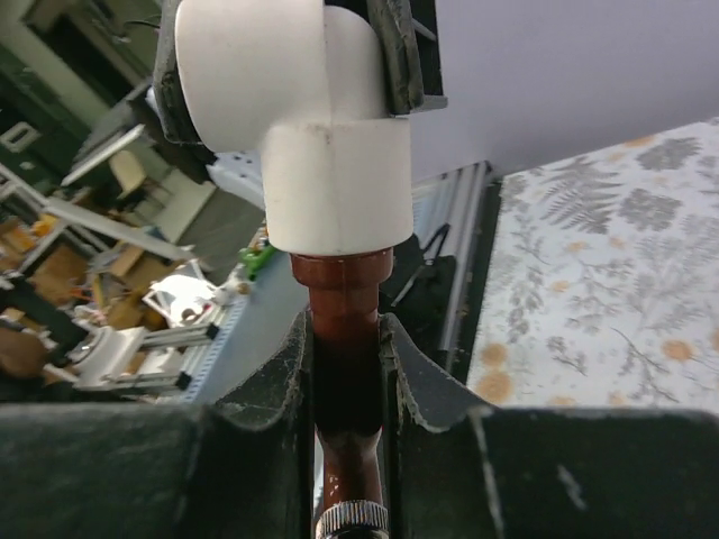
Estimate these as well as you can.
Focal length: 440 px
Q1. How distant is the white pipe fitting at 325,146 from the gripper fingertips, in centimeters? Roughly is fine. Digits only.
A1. 7

